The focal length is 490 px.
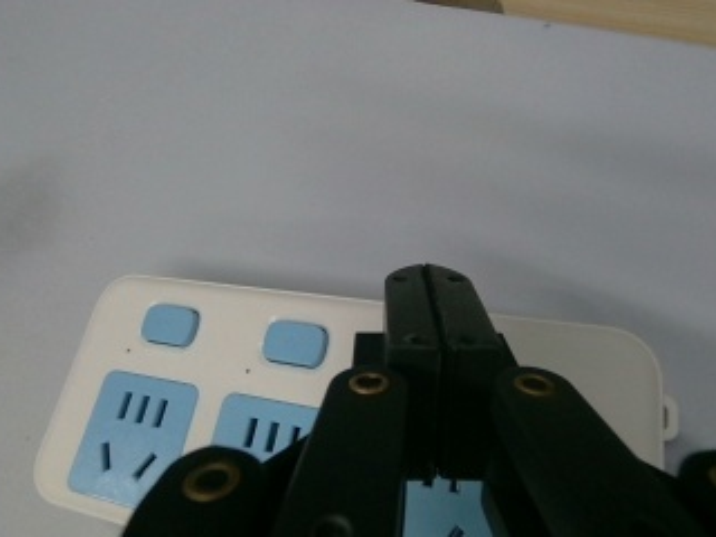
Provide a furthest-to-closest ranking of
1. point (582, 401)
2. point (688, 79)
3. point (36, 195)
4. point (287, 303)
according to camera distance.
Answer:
point (36, 195)
point (688, 79)
point (287, 303)
point (582, 401)

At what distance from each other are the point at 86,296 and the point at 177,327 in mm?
78

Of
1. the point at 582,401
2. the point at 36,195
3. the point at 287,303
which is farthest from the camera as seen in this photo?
the point at 36,195

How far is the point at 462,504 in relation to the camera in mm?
108

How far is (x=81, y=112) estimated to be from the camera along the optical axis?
0.243 meters

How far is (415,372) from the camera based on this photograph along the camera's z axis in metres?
0.076

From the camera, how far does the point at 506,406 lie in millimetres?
66

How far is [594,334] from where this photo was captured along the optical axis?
4.62 inches

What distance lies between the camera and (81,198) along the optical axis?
0.221m

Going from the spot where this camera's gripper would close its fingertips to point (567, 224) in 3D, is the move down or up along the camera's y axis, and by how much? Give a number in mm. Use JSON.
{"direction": "up", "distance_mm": 21}

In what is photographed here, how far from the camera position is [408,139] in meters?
0.184

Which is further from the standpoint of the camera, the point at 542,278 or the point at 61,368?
the point at 61,368

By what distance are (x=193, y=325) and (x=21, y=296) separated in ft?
0.374

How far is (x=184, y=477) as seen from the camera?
2.27 inches

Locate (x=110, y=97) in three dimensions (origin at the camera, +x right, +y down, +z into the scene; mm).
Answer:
(-121, -84, 242)

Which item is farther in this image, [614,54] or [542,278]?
[614,54]

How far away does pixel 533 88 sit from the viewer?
17.7 cm

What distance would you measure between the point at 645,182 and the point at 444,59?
0.296 feet

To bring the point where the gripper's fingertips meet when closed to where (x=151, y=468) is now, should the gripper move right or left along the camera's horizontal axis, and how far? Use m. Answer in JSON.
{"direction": "left", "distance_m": 0.068}

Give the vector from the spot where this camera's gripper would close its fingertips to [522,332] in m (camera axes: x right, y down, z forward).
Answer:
(0.029, 0.010, 0.009)

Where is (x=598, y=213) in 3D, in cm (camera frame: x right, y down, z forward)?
(7.7, -1.8, 15.4)

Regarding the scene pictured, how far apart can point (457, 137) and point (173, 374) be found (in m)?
0.125

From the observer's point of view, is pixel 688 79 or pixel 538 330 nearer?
pixel 538 330

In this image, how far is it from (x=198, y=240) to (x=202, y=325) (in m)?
0.059

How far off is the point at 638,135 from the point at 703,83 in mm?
29

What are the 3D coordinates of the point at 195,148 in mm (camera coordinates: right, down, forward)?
(-70, -52, 213)

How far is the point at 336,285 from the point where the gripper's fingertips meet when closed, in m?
0.062
